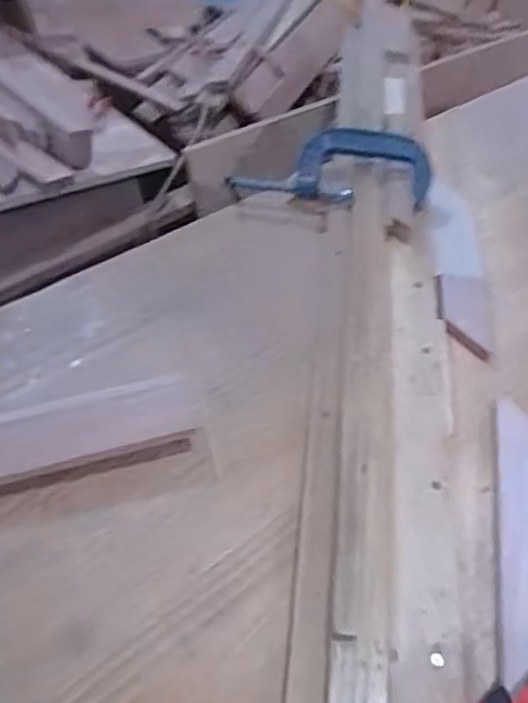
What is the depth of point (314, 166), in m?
0.788
